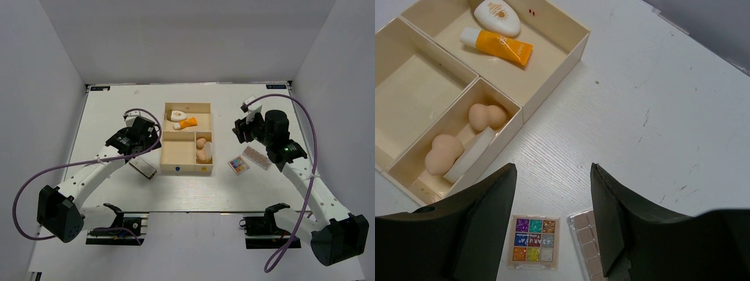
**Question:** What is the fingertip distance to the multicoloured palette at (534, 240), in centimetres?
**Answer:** 21.7 centimeters.

